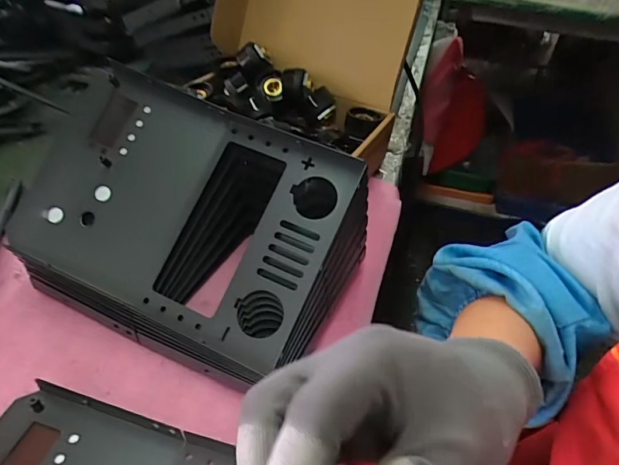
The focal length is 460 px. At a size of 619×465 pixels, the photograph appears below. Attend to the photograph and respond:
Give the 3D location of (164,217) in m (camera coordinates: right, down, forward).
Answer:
(-0.104, -0.011, 0.329)

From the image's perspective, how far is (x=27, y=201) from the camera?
0.327 metres

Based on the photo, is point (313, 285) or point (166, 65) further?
point (166, 65)

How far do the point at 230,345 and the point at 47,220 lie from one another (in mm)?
160

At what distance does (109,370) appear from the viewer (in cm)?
29.8

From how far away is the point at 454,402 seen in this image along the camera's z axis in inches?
6.72

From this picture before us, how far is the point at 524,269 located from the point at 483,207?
134.1 centimetres

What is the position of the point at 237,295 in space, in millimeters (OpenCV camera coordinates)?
(-48, 42, 303)

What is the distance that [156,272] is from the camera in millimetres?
318

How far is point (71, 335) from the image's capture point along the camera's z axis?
12.45 inches

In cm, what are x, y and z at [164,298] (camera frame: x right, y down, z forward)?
(-9.8, 4.5, 31.0)

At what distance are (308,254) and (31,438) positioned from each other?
0.194 metres

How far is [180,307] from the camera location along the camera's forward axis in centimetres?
30.7

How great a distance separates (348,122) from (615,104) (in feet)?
4.196

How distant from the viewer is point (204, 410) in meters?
0.285

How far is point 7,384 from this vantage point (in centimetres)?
28.6

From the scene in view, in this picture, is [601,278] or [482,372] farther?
[601,278]

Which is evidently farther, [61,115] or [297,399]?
[61,115]

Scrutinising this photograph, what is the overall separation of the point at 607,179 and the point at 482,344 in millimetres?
1548

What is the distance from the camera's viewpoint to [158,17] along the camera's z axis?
21.91 inches

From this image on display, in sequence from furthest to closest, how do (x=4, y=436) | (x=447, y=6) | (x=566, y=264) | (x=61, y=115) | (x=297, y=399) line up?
(x=447, y=6) → (x=61, y=115) → (x=566, y=264) → (x=4, y=436) → (x=297, y=399)

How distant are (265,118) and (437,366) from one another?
32.8 cm

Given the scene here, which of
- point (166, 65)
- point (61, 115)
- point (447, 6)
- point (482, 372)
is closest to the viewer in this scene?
point (482, 372)
